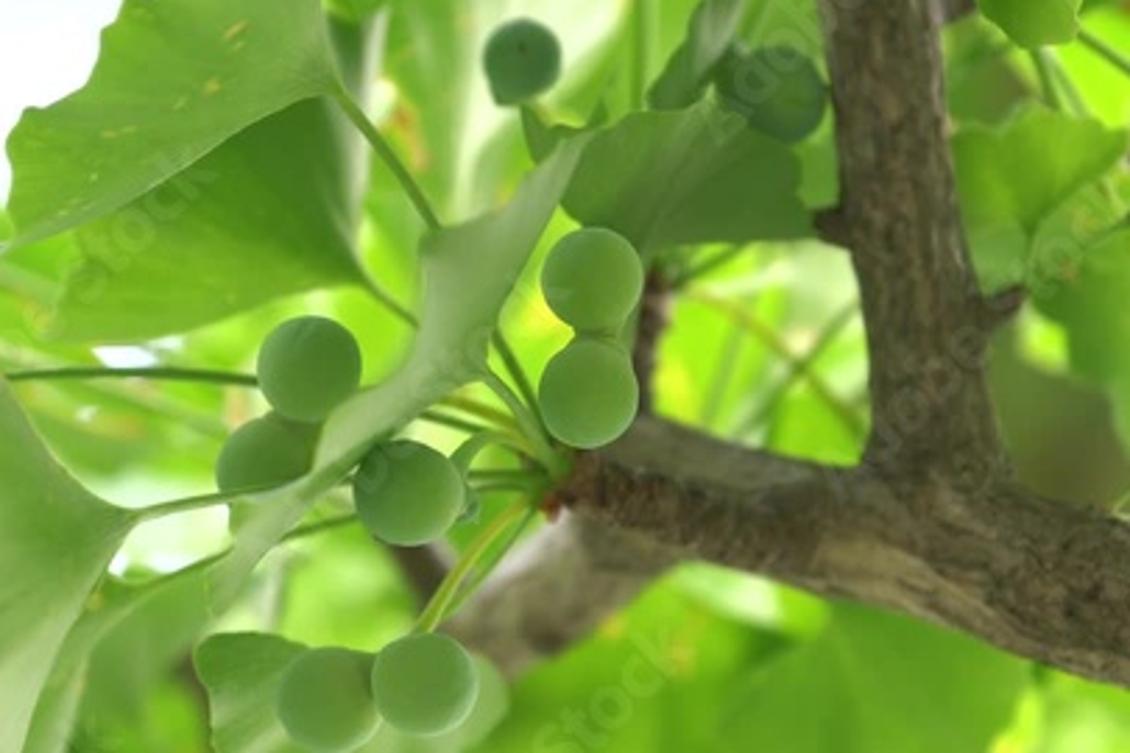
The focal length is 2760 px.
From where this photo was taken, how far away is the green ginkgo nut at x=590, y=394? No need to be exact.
The camera is 47 centimeters from the green ginkgo nut at x=590, y=394.

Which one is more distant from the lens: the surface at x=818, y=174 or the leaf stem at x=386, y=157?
The surface at x=818, y=174 is deeper.

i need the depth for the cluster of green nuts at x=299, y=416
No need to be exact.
Its depth is about 49 centimeters.

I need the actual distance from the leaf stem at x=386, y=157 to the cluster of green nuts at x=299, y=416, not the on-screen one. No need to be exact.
I'd say 5 centimeters.

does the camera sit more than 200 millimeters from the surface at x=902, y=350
Yes

